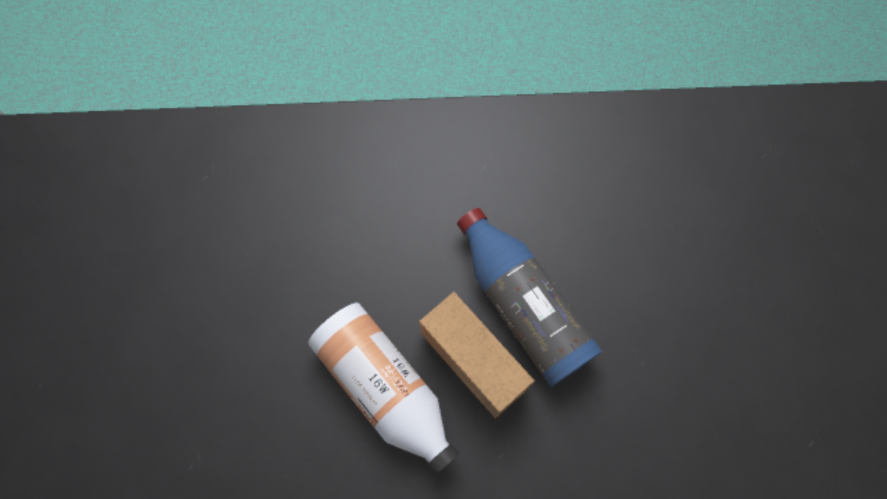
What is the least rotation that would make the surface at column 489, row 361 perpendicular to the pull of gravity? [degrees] 0
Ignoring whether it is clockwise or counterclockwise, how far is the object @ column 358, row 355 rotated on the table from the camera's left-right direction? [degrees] 50
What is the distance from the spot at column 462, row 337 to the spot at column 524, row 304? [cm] 7
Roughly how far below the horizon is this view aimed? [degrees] 74
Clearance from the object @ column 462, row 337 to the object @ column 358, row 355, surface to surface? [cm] 3
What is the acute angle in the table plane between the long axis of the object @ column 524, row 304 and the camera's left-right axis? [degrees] 57
